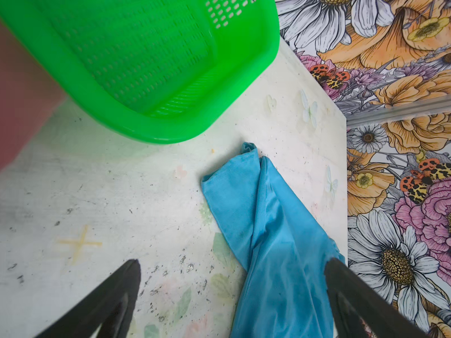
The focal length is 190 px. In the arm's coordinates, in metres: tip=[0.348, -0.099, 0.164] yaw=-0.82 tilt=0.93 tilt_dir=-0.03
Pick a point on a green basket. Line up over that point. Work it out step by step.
Green basket: pixel (154, 64)
Going straight down, the gripper lands at: (133, 229)
Error right in the picture ≈ 0.009 m
Error up in the picture ≈ 0.176 m
Picture right, in the arm's axes = (cos(yaw), sin(yaw)) = (cos(-0.82), sin(-0.82)) = (0.682, -0.731)
Picture up, in the arm's axes = (-sin(yaw), cos(yaw)) = (0.731, 0.682)
Move = error right × picture right + error up × picture up = 0.009 × (0.682, -0.731) + 0.176 × (0.731, 0.682) = (0.135, 0.113) m
Goal = tip + move = (0.348, -0.099) + (0.135, 0.113) = (0.483, 0.014) m
Distance to move = √(0.135² + 0.113²) = 0.176 m
Already lined up (within 0.02 m)? 0.176 ≥ 0.02, so no
